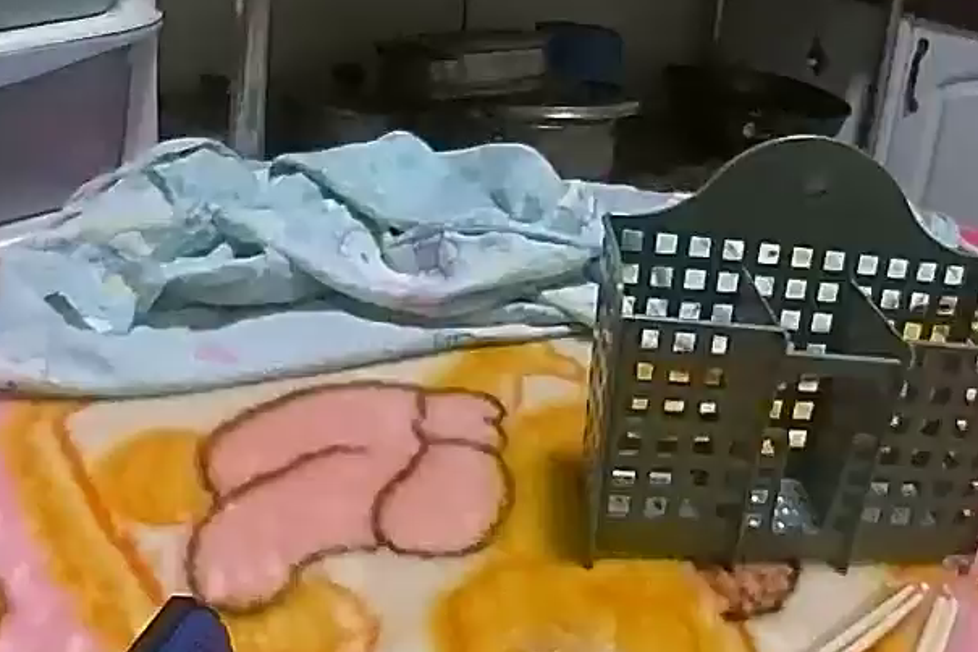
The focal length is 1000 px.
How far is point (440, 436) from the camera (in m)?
0.459
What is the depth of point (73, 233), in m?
0.550
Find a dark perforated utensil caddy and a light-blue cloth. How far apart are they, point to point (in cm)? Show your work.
Dark perforated utensil caddy: pixel (809, 382), depth ~ 38.7 cm
Light-blue cloth: pixel (189, 272), depth ~ 49.0 cm
Offset across the image ~ 30.5 cm
Depth offset = 49.0 - 38.7 = 10.3 cm
Distance = sqrt(offset across the image**2 + depth offset**2) = sqrt(30.5**2 + 10.3**2) = 32.2 cm
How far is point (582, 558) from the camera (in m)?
0.393
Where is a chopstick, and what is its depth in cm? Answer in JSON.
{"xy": [846, 644], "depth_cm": 35.6}
